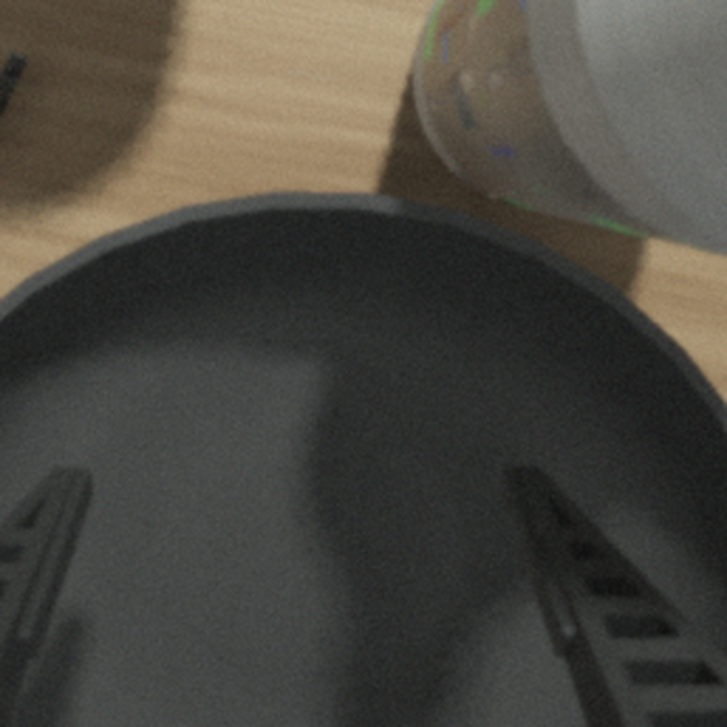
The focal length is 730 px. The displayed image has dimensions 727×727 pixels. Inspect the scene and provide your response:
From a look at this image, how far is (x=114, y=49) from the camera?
16.4 cm

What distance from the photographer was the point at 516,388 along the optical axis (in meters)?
0.182

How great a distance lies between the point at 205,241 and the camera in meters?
0.146

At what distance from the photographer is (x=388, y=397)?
19.0 centimetres

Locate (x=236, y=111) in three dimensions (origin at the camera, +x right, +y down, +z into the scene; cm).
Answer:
(-3.2, -6.3, 17.0)

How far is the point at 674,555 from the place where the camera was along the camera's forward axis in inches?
7.17

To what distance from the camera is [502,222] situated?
0.184m

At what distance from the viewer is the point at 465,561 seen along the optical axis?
0.205m

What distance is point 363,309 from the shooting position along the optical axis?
6.85 inches
